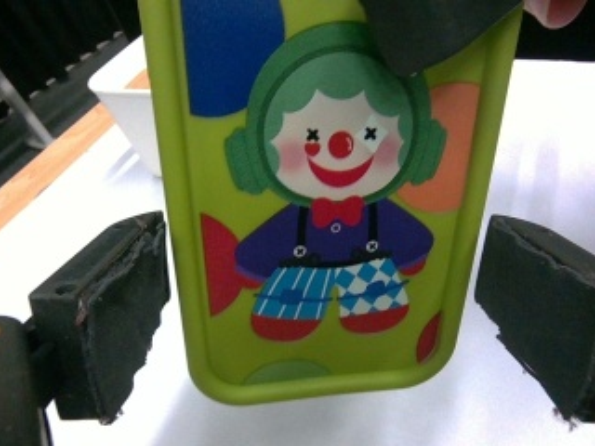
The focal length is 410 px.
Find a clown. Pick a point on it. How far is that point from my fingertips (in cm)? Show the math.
Where the fingertips would meet: at (320, 250), depth ≈ 11.4 cm
Clown: at (339, 140), depth ≈ 8.0 cm
Forward = object depth − fingertip depth = 8.0 − 11.4 = -3.4 cm
Right of the fingertips ≈ 0.1 cm
Down from the fingertips ≈ -2.4 cm
Total distance = √(forward² + right² + down²) = √((-3.4)² + 0.1² + (-2.4)²) = 4.2 cm
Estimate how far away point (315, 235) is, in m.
0.09
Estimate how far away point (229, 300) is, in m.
0.09
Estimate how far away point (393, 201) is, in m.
0.09
